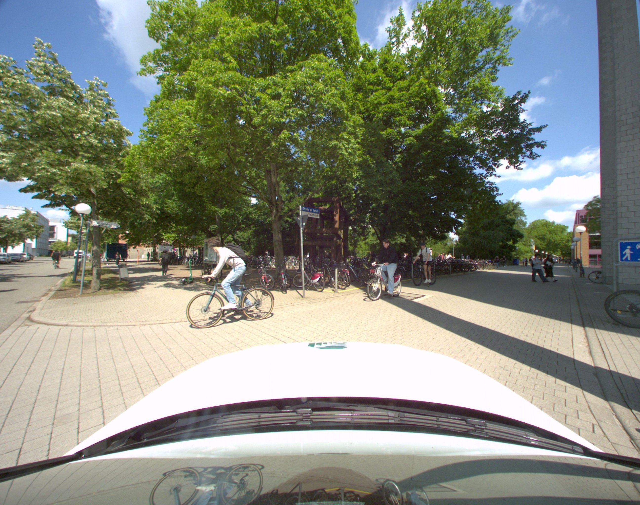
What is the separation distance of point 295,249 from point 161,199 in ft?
90.2

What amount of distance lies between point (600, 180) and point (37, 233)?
3030 inches

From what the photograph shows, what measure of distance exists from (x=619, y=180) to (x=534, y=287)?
4960 millimetres

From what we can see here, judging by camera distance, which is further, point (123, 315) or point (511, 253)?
point (511, 253)

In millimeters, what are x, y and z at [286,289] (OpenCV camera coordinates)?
(-1334, 1305, 8336)

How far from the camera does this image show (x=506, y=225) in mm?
48956

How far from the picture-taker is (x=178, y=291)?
346 inches

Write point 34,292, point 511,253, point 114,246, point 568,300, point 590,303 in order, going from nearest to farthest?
1. point 590,303
2. point 568,300
3. point 34,292
4. point 114,246
5. point 511,253

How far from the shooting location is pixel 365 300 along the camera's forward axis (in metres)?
7.20

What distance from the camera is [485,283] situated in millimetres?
12040

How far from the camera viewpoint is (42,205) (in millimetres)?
15752

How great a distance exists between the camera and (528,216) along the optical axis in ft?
252

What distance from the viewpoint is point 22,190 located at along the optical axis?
14529 millimetres

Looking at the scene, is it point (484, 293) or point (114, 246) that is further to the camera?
point (114, 246)

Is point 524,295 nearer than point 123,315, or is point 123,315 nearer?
point 123,315

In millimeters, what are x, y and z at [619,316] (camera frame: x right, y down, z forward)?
(6755, 1472, 5480)

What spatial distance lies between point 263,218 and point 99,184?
1095 centimetres

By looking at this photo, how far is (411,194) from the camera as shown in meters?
12.8

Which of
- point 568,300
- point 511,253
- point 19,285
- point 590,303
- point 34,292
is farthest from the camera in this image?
point 511,253

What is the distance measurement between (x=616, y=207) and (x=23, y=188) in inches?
1173

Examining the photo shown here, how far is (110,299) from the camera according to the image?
759 cm

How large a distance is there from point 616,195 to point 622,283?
329 centimetres

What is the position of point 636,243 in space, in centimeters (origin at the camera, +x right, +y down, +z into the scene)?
(628, -14, 482)
